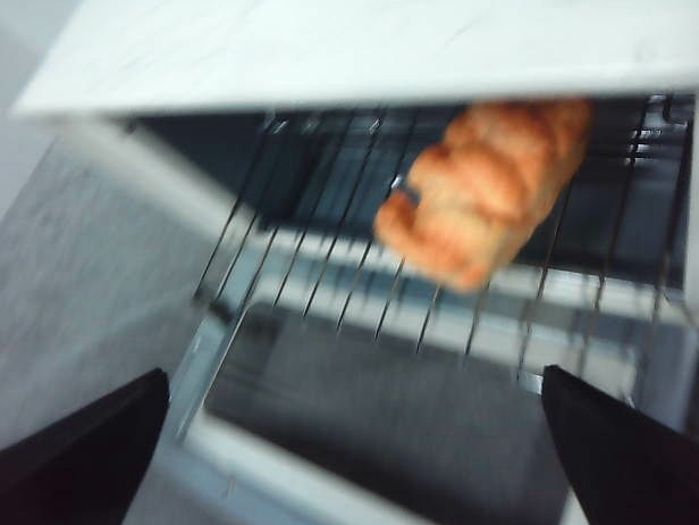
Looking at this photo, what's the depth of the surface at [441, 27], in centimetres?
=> About 12.9cm
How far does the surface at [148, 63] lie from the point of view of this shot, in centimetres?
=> About 20.4cm
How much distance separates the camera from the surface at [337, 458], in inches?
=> About 12.4in
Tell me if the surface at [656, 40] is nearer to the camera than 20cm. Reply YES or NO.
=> YES
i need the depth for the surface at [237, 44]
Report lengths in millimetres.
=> About 176mm
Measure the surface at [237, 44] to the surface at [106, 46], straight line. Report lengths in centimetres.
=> About 9.3cm
